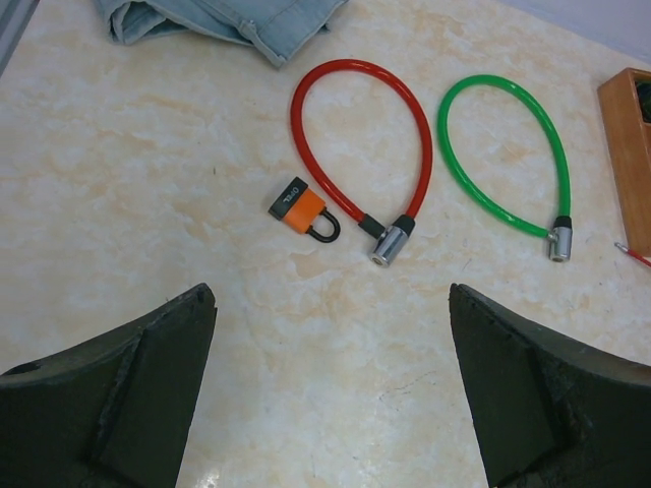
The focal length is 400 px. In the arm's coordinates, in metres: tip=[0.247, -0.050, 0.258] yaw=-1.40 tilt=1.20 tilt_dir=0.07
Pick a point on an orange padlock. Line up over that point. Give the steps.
Orange padlock: at (299, 205)
Spot straight below the gripper: (268, 341)
Error right in the image ≈ 0.021 m
Error up in the image ≈ 0.129 m
Image right, in the arm's axes = (cos(yaw), sin(yaw)) = (cos(-1.40), sin(-1.40)) = (0.170, -0.985)
Image up, in the arm's axes = (-sin(yaw), cos(yaw)) = (0.985, 0.170)
Move = error right * image right + error up * image up = 0.021 * (0.170, -0.985) + 0.129 * (0.985, 0.170) = (0.131, 0.001) m
Target = tip + move = (0.247, -0.050) + (0.131, 0.001) = (0.378, -0.049) m
Distance to move = sqrt(0.131^2 + 0.001^2) = 0.131 m
Lined up before the move (within 0.02 m)? 0.131 >= 0.02, so no
